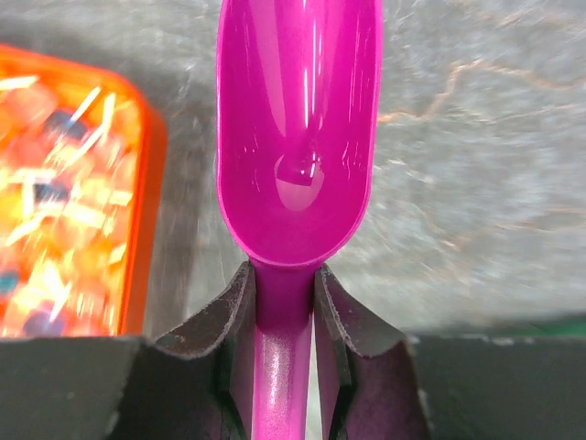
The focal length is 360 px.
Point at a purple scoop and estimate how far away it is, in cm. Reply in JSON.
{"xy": [299, 60], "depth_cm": 12.7}
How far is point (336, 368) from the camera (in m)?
0.074
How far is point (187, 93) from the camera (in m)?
0.209
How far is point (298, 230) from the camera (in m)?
0.132
